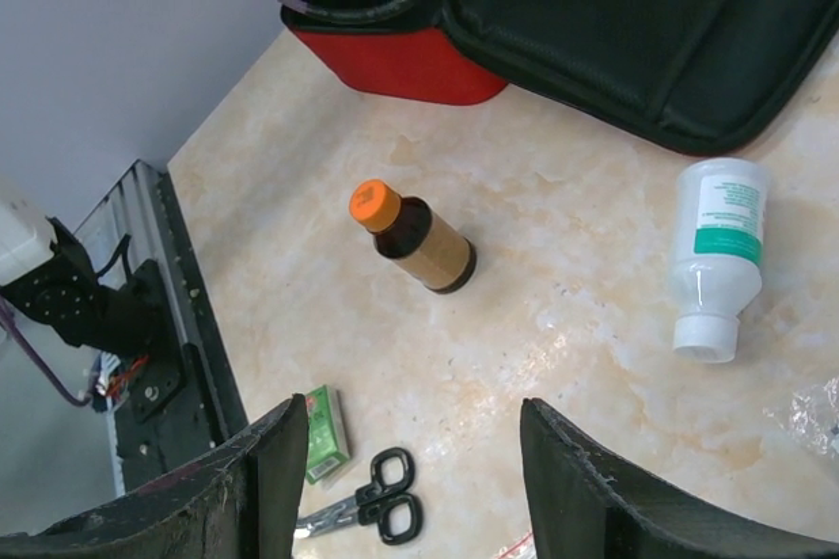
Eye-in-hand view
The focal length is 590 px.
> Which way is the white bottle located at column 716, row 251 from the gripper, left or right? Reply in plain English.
It's right for the white bottle located at column 716, row 251.
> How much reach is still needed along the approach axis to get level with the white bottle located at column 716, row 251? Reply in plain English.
131 mm along the approach axis.
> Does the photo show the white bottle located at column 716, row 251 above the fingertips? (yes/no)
Yes.
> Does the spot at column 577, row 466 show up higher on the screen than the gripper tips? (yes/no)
No.
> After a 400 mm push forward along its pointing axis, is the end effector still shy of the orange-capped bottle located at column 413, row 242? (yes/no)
no
